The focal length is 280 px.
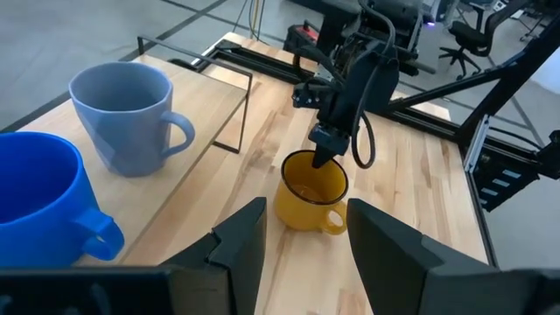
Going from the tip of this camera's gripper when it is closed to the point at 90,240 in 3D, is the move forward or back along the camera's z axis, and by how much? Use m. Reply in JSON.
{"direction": "forward", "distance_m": 0.099}

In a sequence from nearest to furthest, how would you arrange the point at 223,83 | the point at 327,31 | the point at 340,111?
the point at 340,111, the point at 223,83, the point at 327,31

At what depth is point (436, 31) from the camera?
4.824ft

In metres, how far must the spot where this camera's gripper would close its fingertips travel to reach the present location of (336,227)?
0.38

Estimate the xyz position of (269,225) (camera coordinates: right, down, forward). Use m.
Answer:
(-0.022, 0.115, 0.501)

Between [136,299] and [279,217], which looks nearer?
[136,299]

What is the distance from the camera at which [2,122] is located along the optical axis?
156.9cm

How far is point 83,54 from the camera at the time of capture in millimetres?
2145

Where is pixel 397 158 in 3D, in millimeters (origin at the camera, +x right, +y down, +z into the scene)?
(308, -4, 756)

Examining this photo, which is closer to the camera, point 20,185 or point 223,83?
point 20,185

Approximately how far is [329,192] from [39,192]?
1.321ft

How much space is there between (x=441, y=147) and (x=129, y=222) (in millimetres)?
844

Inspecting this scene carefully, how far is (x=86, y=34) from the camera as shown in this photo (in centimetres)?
232.5

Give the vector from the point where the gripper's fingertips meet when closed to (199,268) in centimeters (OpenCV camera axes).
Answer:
(-2.7, 0.3, -5.3)

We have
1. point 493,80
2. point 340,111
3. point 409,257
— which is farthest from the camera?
point 493,80

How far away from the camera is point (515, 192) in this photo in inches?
36.14

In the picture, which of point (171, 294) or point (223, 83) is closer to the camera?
point (171, 294)

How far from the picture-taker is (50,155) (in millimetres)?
213

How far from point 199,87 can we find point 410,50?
1.057 ft

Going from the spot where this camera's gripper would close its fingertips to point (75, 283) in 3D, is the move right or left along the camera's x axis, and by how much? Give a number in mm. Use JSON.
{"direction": "left", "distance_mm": 36}

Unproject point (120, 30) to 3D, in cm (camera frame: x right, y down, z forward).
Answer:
(-144.1, -115.6, 249.0)

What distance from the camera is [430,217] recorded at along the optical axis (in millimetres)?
630

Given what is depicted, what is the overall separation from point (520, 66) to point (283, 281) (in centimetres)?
73.7

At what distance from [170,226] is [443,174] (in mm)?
679

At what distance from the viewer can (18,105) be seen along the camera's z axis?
1.67 metres

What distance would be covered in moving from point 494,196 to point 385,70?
0.90 meters

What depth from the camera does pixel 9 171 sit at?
0.700 ft
